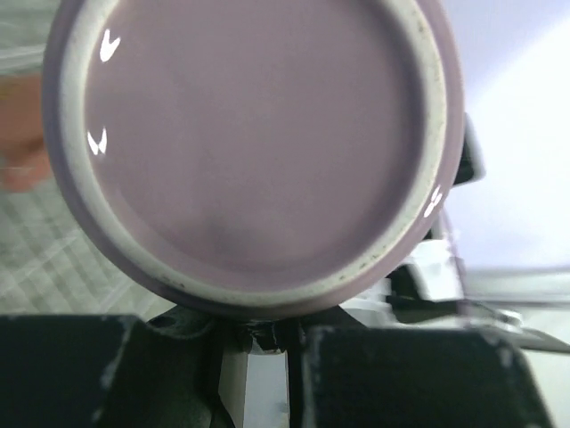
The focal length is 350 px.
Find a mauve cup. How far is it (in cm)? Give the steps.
Position in the image: (254, 153)
Edge pixels: (51, 159), (459, 159)
Size in pixels = 459 − 51 = 408 px
Physical size ≈ 9.3 cm
Depth = focal length × physical size ÷ size in pixels = 350 × 9.3 ÷ 408 = 8.0 cm
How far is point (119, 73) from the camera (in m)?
0.077
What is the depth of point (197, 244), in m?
0.081
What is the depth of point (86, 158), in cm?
7.8
